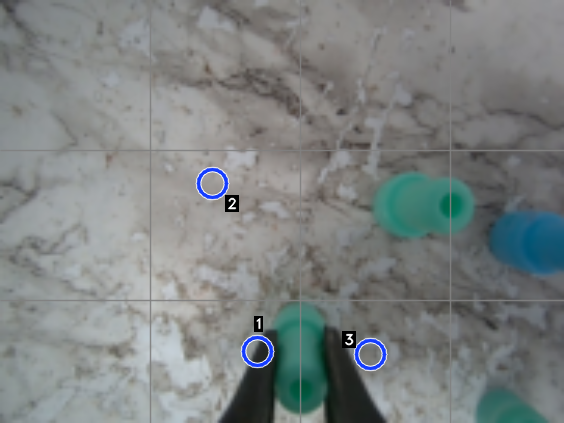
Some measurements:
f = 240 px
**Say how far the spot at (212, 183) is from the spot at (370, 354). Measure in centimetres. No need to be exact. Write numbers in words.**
Eleven centimetres

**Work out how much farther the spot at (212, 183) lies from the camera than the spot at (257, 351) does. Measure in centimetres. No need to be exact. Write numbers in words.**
Three centimetres

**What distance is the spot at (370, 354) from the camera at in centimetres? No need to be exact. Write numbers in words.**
Eleven centimetres

